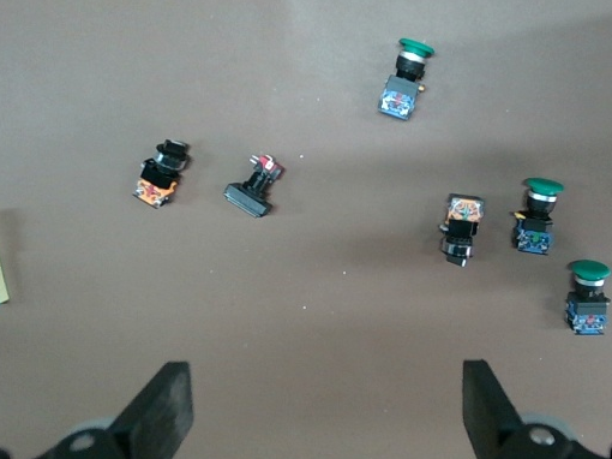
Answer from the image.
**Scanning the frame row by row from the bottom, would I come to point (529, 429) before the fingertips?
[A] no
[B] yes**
B

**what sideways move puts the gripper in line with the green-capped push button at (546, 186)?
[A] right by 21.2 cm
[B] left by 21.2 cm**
A

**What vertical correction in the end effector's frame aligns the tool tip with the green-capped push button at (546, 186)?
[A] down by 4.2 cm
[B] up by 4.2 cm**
B

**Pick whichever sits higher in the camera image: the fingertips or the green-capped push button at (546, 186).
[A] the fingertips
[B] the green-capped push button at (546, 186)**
B

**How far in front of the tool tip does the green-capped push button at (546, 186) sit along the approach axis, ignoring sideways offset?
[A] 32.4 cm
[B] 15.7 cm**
A

